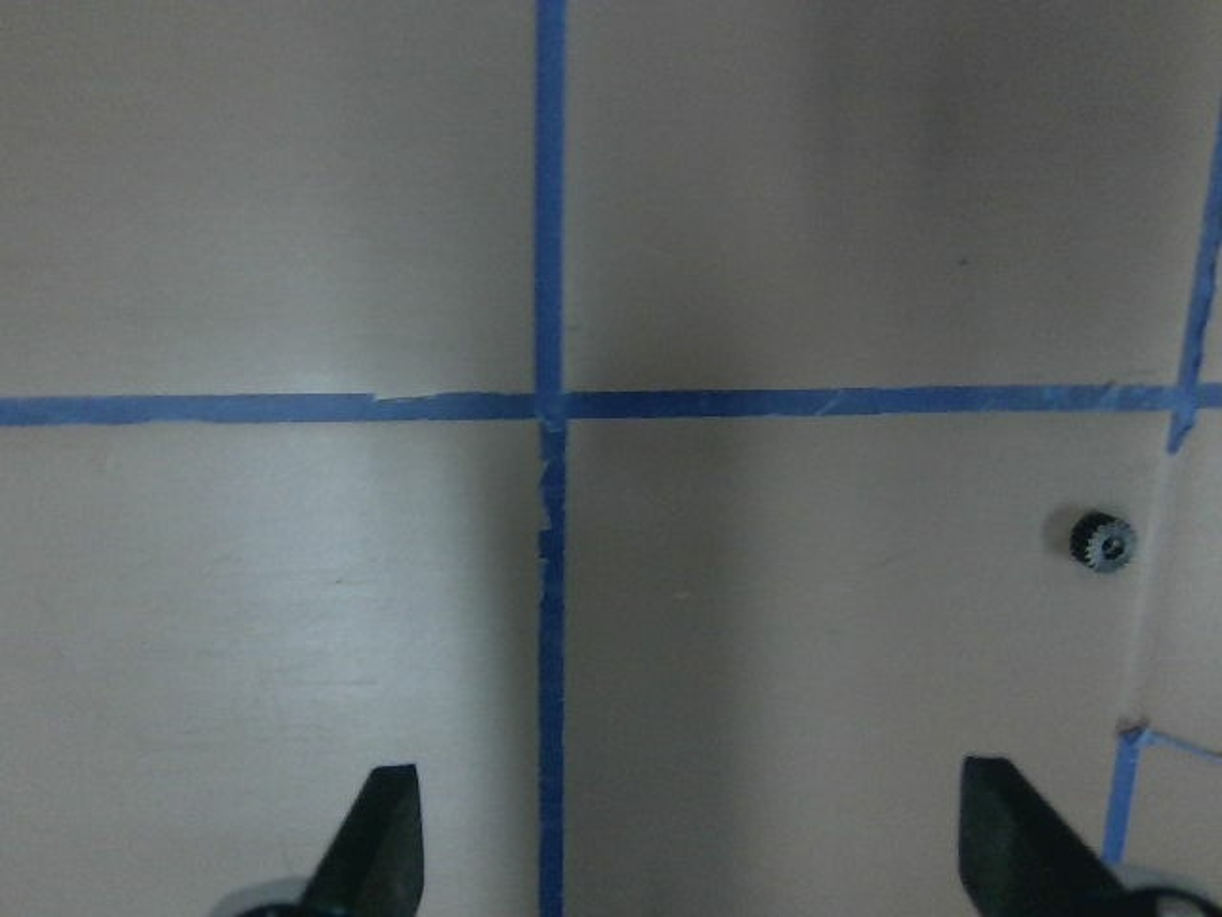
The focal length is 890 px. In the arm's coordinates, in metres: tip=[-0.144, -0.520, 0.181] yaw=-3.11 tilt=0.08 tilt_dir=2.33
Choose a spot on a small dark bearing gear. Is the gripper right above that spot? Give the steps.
Small dark bearing gear: pixel (1104, 539)
Where the gripper would land: (626, 532)
Error right in the picture: about 0.187 m
Error up in the picture: about -0.009 m
Picture right, in the arm's axes = (cos(yaw), sin(yaw)) = (cos(-3.11), sin(-3.11)) = (-1.000, -0.032)
Picture up, in the arm's axes = (-sin(yaw), cos(yaw)) = (0.032, -1.000)
Move = error right * picture right + error up * picture up = 0.187 * (-1.000, -0.032) + (-0.009) * (0.032, -1.000) = (-0.187, 0.003) m
Goal = tip + move = (-0.144, -0.520) + (-0.187, 0.003) = (-0.331, -0.517) m
Distance to move = sqrt((-0.187)^2 + 0.003^2) = 0.187 m
Lined up (within 0.02 m)? 0.187 >= 0.02, so no
